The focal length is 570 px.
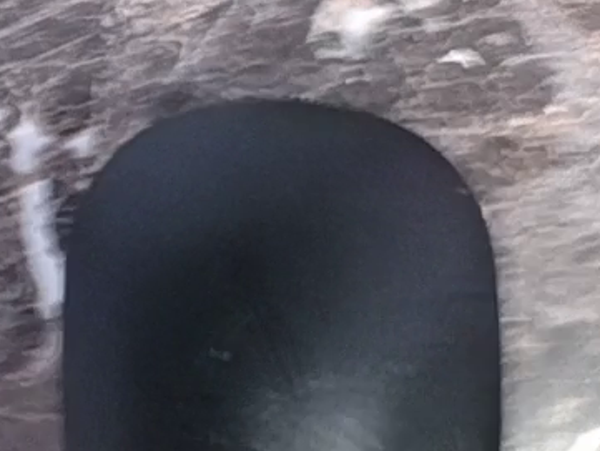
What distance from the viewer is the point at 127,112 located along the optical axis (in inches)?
4.06

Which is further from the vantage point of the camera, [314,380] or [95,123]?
[95,123]

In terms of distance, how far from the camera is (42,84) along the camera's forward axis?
0.339ft

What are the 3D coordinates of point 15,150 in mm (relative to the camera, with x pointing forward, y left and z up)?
(102, 56, 16)

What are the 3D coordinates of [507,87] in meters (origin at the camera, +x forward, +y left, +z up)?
(0.105, -0.041, 0.028)

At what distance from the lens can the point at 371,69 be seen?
4.13 inches

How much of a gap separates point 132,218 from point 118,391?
0.95 inches

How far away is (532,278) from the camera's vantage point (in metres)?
0.102

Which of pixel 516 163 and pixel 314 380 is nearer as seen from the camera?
pixel 314 380

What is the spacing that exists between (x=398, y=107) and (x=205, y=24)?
40 mm

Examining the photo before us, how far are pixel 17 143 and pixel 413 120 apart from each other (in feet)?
0.251

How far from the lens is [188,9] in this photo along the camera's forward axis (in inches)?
4.15

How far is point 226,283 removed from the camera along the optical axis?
0.250ft

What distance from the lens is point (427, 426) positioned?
0.077 metres

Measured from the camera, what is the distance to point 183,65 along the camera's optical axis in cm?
10.4

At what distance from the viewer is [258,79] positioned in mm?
104

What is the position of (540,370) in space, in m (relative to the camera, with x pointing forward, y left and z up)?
(0.100, -0.047, -0.027)

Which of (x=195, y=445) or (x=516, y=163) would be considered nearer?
(x=195, y=445)

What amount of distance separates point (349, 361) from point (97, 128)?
0.064m

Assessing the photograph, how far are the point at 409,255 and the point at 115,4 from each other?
0.076 meters

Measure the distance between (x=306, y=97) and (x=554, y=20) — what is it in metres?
0.056
